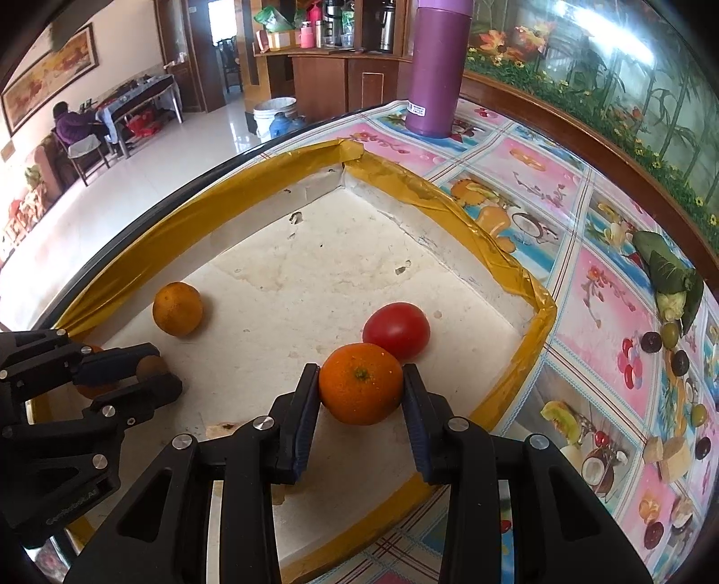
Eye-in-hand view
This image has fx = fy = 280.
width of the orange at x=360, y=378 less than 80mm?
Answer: yep
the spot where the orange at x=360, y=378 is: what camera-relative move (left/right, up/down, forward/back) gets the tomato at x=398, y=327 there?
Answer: left by 18mm, down by 17mm, back by 25mm
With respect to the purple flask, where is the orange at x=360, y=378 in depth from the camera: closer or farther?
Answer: closer
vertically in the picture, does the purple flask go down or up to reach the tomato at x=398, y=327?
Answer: down
